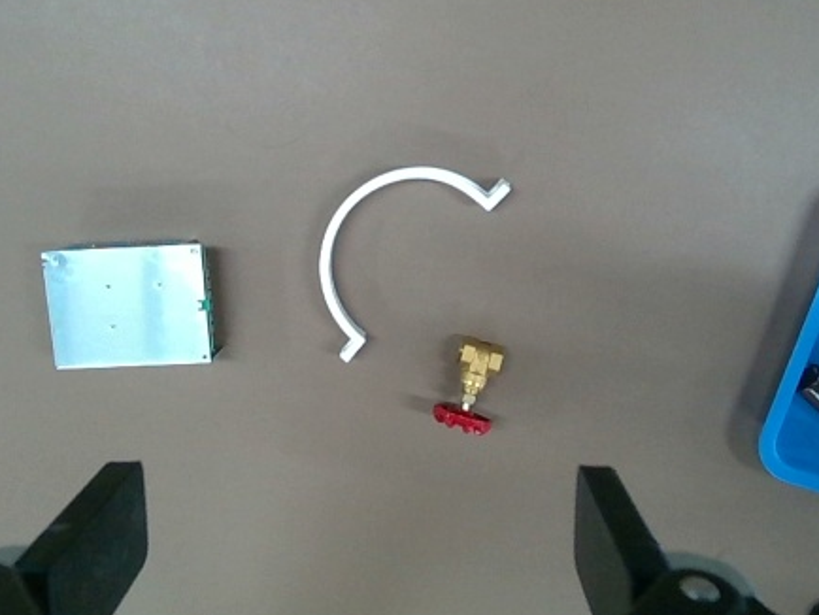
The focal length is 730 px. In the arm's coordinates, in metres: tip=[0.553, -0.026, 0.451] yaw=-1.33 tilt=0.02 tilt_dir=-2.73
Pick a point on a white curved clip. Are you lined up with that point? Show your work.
White curved clip: at (485, 197)
Where the gripper would land: (393, 245)
Gap right in the image: about 0.077 m
Gap up in the image: about 0.040 m
Image right, in the arm's axes = (cos(yaw), sin(yaw)) = (cos(-1.33), sin(-1.33)) = (0.238, -0.971)
Image up, in the arm's axes = (-sin(yaw), cos(yaw)) = (0.971, 0.238)
Move = gap right * image right + gap up * image up = 0.077 * (0.238, -0.971) + 0.040 * (0.971, 0.238) = (0.057, -0.065) m
New position = tip + move = (0.553, -0.026) + (0.057, -0.065) = (0.610, -0.091) m
Length of the move = sqrt(0.057^2 + (-0.065)^2) = 0.086 m
Lined up (within 0.02 m)? 0.086 >= 0.02, so no
